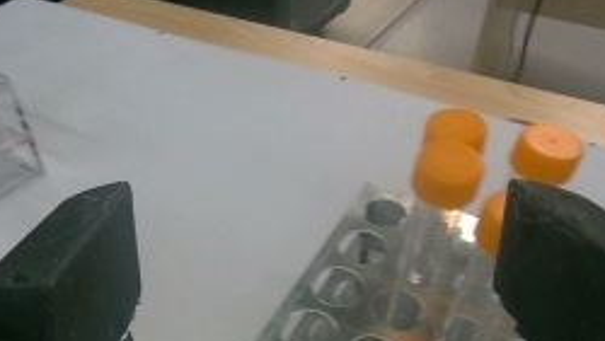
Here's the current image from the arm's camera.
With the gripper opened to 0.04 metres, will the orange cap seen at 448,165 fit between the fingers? Yep.
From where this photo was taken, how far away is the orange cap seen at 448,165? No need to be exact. Its depth is about 0.16 metres.
